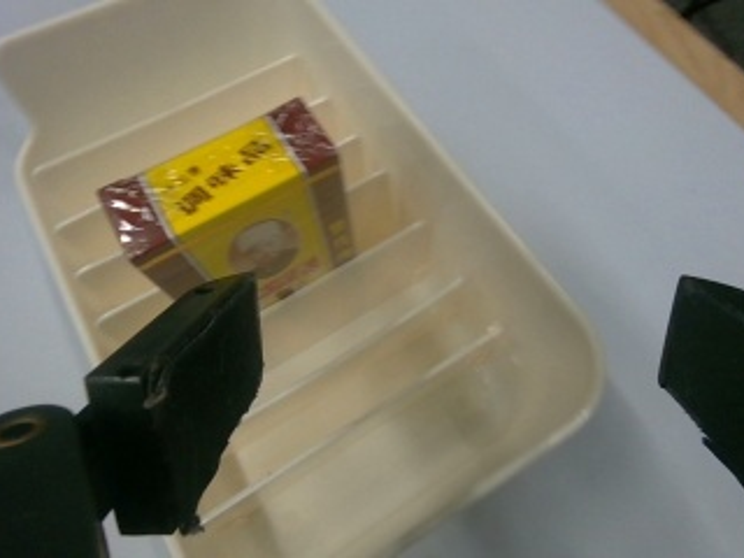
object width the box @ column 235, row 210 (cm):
6
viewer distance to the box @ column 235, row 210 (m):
0.13
